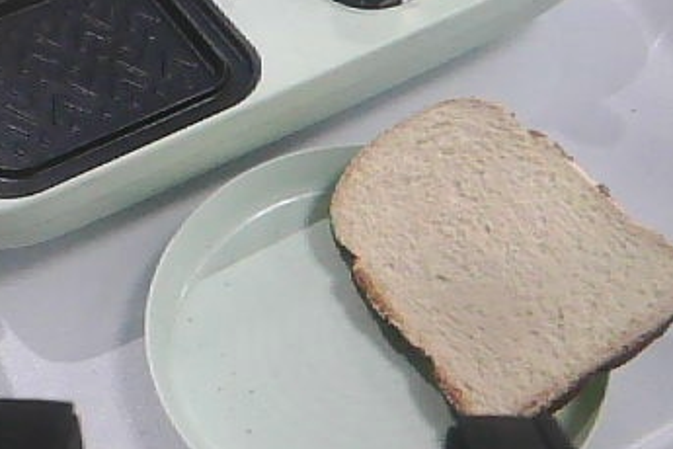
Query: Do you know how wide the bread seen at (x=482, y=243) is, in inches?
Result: 5.3 in
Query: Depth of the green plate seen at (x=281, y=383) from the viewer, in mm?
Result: 386 mm
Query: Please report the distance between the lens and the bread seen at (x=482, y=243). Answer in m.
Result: 0.393 m
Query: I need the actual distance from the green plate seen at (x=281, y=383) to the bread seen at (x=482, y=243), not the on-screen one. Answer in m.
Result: 0.101 m
